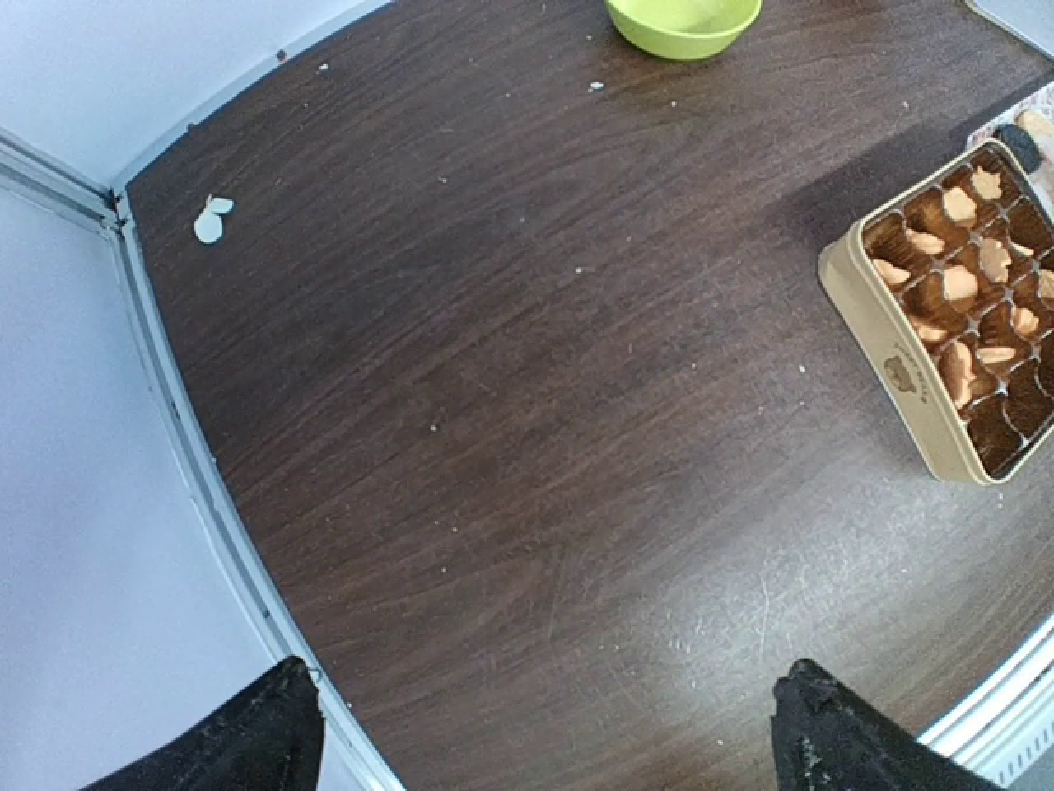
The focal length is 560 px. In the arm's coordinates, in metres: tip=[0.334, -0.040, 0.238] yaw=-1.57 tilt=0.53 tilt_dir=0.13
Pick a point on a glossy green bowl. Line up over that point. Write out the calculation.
Glossy green bowl: at (671, 32)
Spot straight below the gripper: (575, 542)
Offset right in the picture ≈ 0.066 m
Offset up in the picture ≈ 0.313 m
Picture right, in the arm's axes = (cos(yaw), sin(yaw)) = (cos(-1.57), sin(-1.57)) = (0.001, -1.000)
Picture up, in the arm's axes = (-sin(yaw), cos(yaw)) = (1.000, 0.001)
Move = offset right · picture right + offset up · picture up = 0.066 · (0.001, -1.000) + 0.313 · (1.000, 0.001) = (0.313, -0.066) m
Target = tip + move = (0.334, -0.040) + (0.313, -0.066) = (0.647, -0.106) m
Distance to move = √(0.313² + (-0.066)²) = 0.320 m
Lined up before moving (within 0.02 m)? 0.320 ≥ 0.02, so no
